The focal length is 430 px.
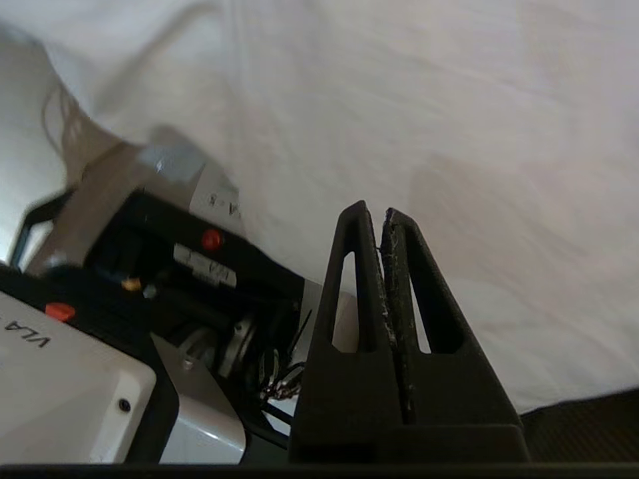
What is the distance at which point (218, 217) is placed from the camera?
63.0 cm

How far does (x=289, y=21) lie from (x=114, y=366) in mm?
259

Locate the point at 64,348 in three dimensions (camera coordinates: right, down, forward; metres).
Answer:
(-0.177, 0.076, 0.312)

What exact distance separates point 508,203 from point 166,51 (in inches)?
7.50

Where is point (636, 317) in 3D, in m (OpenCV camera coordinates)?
(0.150, 0.037, 0.194)

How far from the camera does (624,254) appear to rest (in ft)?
0.568

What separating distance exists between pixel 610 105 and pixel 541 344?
123 millimetres

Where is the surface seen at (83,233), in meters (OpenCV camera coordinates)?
(-0.368, -0.009, 0.699)

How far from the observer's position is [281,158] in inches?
9.22

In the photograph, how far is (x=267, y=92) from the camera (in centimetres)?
21.3

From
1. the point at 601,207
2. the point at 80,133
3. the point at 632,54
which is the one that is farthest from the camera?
the point at 80,133

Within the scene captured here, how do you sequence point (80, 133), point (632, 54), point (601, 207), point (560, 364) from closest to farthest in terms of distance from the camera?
point (632, 54), point (601, 207), point (560, 364), point (80, 133)

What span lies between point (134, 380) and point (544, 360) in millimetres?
267

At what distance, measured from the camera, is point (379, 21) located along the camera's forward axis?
16.6 centimetres

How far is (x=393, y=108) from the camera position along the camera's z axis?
179mm

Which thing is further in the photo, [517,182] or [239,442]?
[239,442]

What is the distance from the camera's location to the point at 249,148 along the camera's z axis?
10.06 inches

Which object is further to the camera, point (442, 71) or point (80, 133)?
point (80, 133)

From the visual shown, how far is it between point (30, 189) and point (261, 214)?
3.191ft

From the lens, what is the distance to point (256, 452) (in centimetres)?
30.4

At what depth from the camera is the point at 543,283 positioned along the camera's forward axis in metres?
0.192

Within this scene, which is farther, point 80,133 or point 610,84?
point 80,133

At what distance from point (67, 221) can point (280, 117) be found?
2.055 feet
